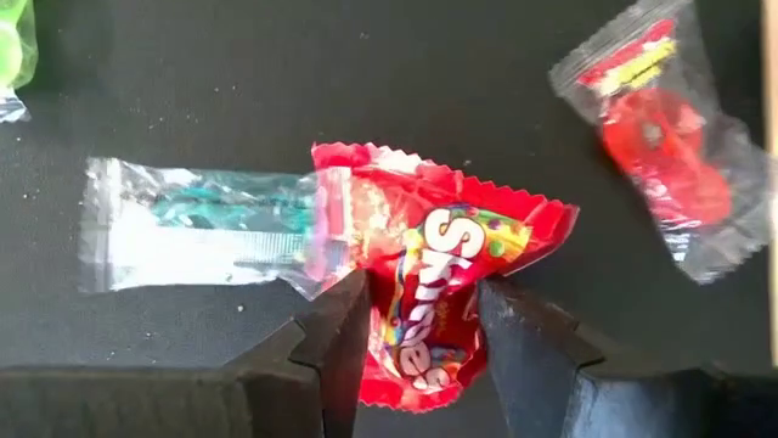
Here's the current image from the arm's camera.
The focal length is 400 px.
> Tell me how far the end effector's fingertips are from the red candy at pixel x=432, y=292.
0.013 metres
